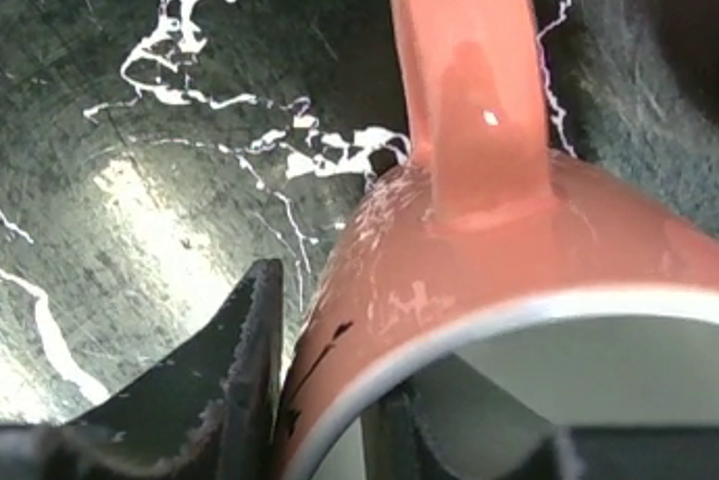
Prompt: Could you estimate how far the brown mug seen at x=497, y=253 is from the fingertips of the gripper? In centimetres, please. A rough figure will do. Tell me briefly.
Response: I'd put it at 6 cm.

